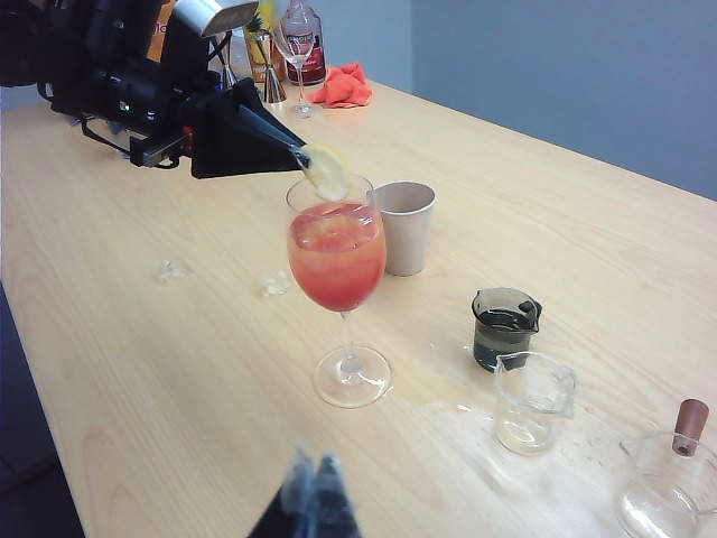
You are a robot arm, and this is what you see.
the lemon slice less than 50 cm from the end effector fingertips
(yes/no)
yes
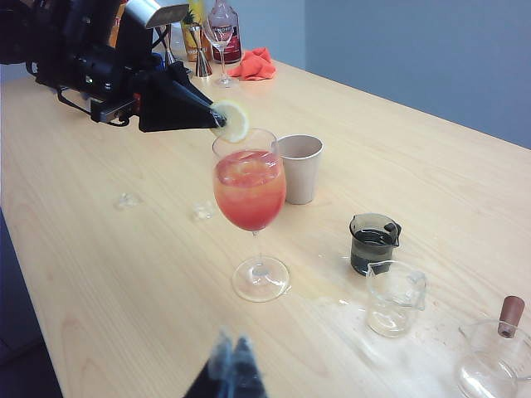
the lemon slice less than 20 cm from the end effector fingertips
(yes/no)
no
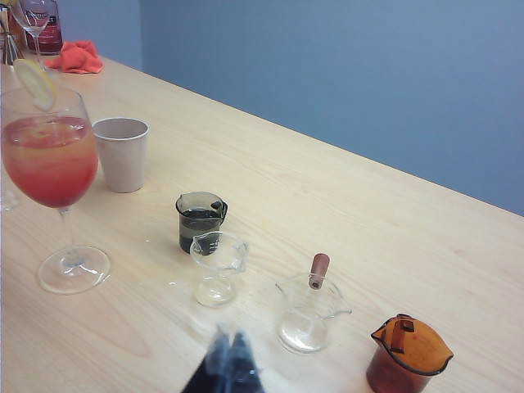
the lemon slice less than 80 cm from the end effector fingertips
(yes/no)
yes
